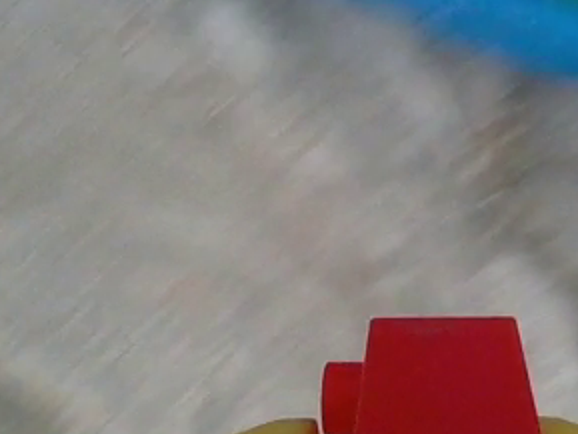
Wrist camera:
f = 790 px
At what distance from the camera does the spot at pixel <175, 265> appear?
Around 0.275 m.
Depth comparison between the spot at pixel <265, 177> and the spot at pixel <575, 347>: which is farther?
The spot at pixel <575, 347>.
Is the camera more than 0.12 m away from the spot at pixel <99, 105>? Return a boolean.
True
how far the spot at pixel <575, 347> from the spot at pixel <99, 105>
Around 0.216 m.
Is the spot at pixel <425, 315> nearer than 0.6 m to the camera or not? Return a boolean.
True
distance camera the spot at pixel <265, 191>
Around 0.285 m.
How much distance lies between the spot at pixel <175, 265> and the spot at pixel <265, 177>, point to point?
Around 0.044 m.
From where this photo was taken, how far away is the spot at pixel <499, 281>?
Around 0.317 m.
